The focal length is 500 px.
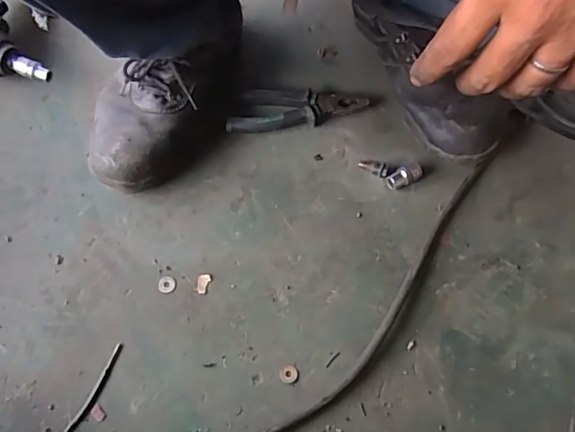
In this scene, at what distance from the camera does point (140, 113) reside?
1.825ft

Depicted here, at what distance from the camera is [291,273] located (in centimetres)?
55.1

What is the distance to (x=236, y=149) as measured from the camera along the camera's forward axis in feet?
2.002

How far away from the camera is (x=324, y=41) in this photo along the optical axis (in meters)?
0.680

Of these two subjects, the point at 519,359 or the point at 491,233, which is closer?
the point at 519,359

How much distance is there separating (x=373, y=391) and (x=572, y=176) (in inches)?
14.04

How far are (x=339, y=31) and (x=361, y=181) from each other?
226 millimetres

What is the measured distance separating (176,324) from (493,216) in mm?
378

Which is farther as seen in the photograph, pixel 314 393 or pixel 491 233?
pixel 491 233

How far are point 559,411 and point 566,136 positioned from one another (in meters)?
0.330

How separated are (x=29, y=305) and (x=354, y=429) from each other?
1.169 feet

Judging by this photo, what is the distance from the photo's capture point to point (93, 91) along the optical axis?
2.094ft

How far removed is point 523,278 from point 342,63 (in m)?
0.347

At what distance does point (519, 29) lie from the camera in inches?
9.40

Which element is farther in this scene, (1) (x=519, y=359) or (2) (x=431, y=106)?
(2) (x=431, y=106)

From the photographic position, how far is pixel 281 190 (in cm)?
59.1

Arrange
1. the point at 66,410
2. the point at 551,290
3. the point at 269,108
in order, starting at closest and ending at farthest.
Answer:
the point at 66,410 < the point at 551,290 < the point at 269,108

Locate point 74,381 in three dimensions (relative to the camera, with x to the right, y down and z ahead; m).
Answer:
(-0.211, 0.164, 0.497)

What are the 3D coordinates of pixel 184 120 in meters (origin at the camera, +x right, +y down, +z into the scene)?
(-0.116, -0.107, 0.563)

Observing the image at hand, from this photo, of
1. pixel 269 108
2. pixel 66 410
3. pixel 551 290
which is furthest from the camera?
pixel 269 108

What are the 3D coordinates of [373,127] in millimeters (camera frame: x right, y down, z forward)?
(110, -112, 637)

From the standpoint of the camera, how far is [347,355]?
0.515 meters

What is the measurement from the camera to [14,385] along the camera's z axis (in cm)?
49.6
